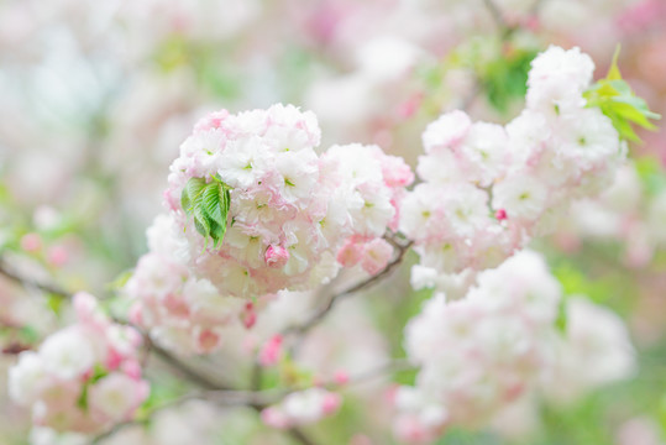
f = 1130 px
[request] please estimate depth for the sprig of blossoms near column 258, row 221
Give it in cm.
[reply] 74.7 centimeters
[request] Estimate the distance that separates the sprig of blossoms near column 258, row 221 and the white blossom cluster near column 510, row 171. Give it in cm.
[reply] 21.3 centimeters
[request] Work out how far the white blossom cluster near column 510, row 171 is from the camera's viewpoint. Give it in cm.
[reply] 85.0 centimeters
